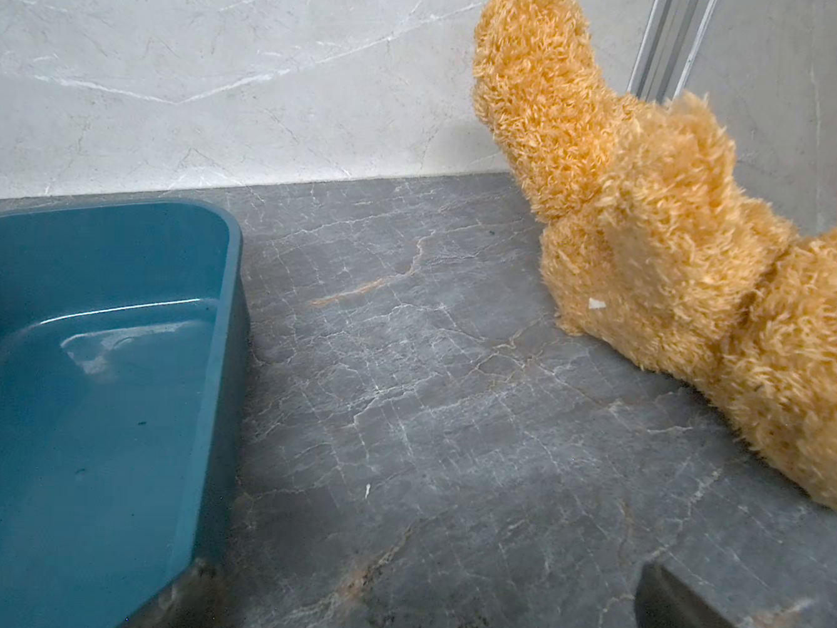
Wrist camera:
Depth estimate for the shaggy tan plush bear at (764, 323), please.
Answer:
6.8 in.
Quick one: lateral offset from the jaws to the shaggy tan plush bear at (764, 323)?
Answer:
Right 5.3 in.
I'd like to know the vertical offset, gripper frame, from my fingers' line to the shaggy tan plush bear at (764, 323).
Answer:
Up 0.6 in.
